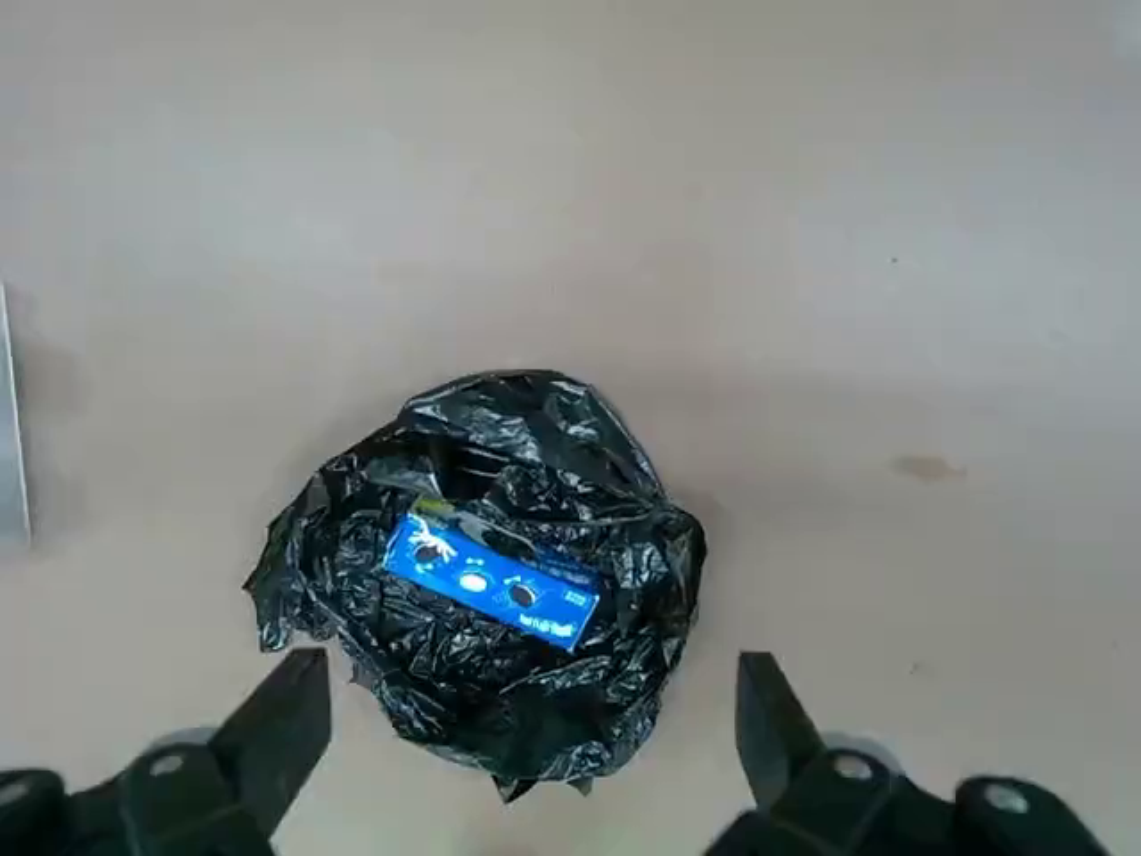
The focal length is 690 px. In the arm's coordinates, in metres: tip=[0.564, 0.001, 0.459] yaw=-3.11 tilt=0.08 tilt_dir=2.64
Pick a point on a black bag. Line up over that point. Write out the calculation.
Black bag: pixel (525, 450)
Going straight down, the gripper lands at: (536, 422)
Offset right in the image ~ -0.009 m
Offset up in the image ~ -0.019 m
Image right, in the arm's axes = (cos(yaw), sin(yaw)) = (cos(-3.11), sin(-3.11)) = (-1.000, -0.032)
Image up, in the arm's axes = (-sin(yaw), cos(yaw)) = (0.032, -1.000)
Move = offset right * image right + offset up * image up = -0.009 * (-1.000, -0.032) + (-0.019) * (0.032, -1.000) = (0.008, 0.019) m
New position = tip + move = (0.564, 0.001) + (0.008, 0.019) = (0.572, 0.020) m
Length of the move = sqrt(0.008**2 + 0.019**2) = 0.021 m
Already lined up (within 0.02 m)? 0.021 >= 0.02, so no
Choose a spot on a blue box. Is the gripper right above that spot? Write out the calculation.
Blue box: pixel (430, 553)
Going straight down, the gripper lands at: (536, 422)
Offset right in the image ~ -0.088 m
Offset up in the image ~ -0.111 m
Image right, in the arm's axes = (cos(yaw), sin(yaw)) = (cos(-3.11), sin(-3.11)) = (-1.000, -0.032)
Image up, in the arm's axes = (-sin(yaw), cos(yaw)) = (0.032, -1.000)
Move = offset right * image right + offset up * image up = -0.088 * (-1.000, -0.032) + (-0.111) * (0.032, -1.000) = (0.084, 0.114) m
New position = tip + move = (0.564, 0.001) + (0.084, 0.114) = (0.648, 0.115) m
Length of the move = sqrt(0.084**2 + 0.114**2) = 0.142 m
Lined up (within 0.02 m)? 0.142 >= 0.02, so no
